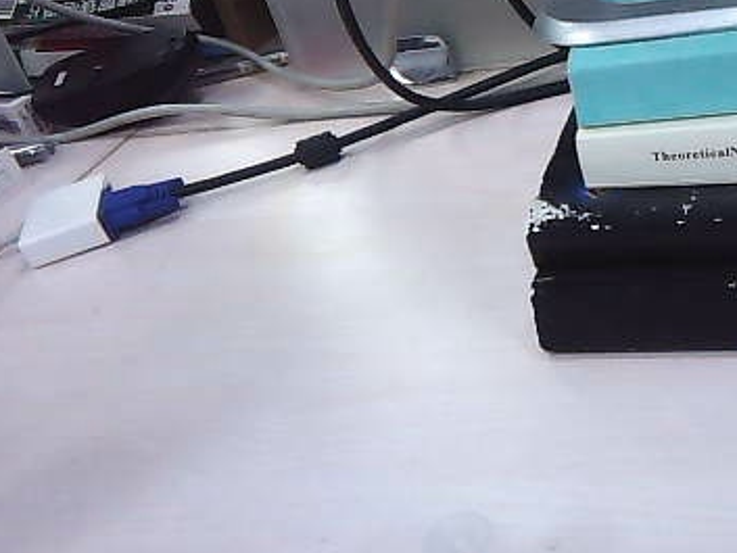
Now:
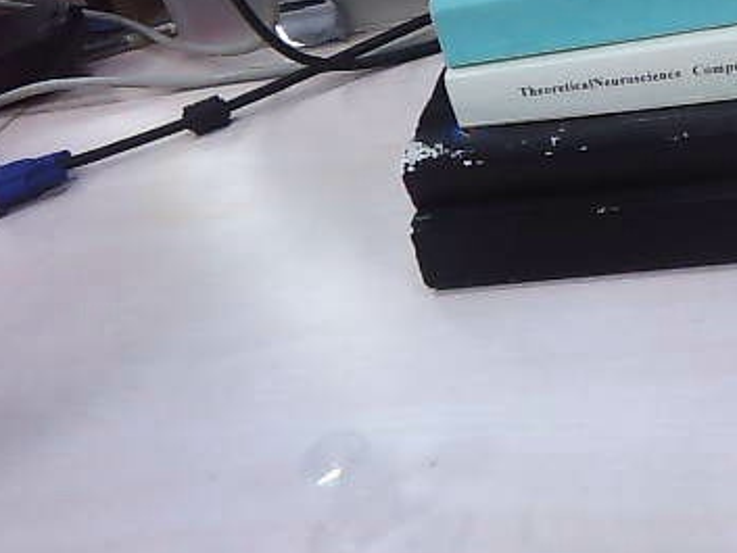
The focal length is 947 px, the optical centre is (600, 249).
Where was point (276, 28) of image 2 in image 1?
[391, 66]
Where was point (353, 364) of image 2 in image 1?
[466, 427]
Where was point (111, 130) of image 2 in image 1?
[223, 159]
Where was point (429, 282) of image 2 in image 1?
[545, 345]
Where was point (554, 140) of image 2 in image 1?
[686, 209]
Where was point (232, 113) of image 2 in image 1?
[343, 150]
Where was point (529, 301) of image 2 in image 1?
[648, 373]
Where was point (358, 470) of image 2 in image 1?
[471, 545]
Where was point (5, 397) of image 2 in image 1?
[114, 433]
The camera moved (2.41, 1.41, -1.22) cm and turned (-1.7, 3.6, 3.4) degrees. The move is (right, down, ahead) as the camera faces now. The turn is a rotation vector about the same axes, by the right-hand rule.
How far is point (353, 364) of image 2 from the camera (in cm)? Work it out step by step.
Match in image 1: (466, 427)
Lens distortion: small
Corrected for the turn = (466, 427) rotated by (1.7, -3.6, -3.4) degrees = (416, 409)
Disparity in x = 416 - 353 = 63 px
Pixels from centre = 416 - 600 = -184 px
Depth = (focal length * move right - pixels from centre * move ahead) / disparity = (947 * 2.41 - (-184) * (-1.22)) / 63 = (2282.27 - 224.48) / 63 = 2057.79 / 63 = 32.7 cm
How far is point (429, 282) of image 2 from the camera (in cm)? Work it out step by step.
Match in image 1: (545, 345)
Lens distortion: small
Corrected for the turn = (545, 345) rotated by (1.7, -3.6, -3.4) degrees = (490, 322)
Disparity in x = 490 - 429 = 61 px
Pixels from centre = 490 - 600 = -110 px
Depth = (focal length * move right - pixels from centre * move ahead) / disparity = (947 * 2.41 - (-110) * (-1.22)) / 61 = (2282.27 - 134.2) / 61 = 2148.07 / 61 = 35.2 cm
